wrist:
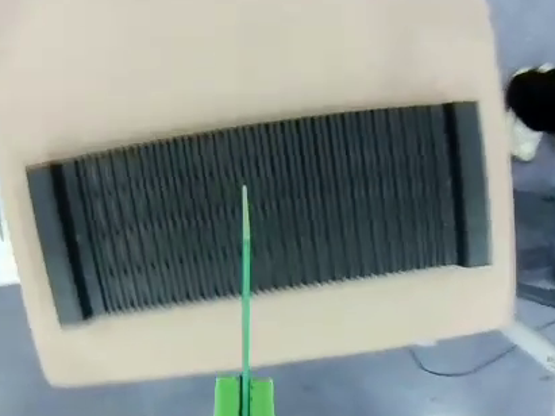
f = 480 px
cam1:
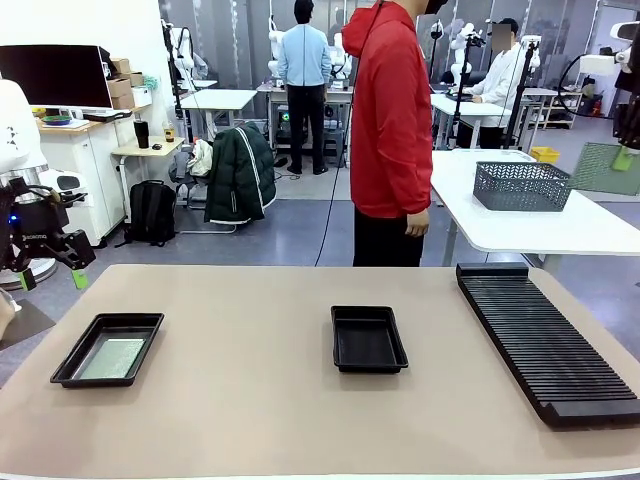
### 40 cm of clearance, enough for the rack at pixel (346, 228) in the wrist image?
Yes.

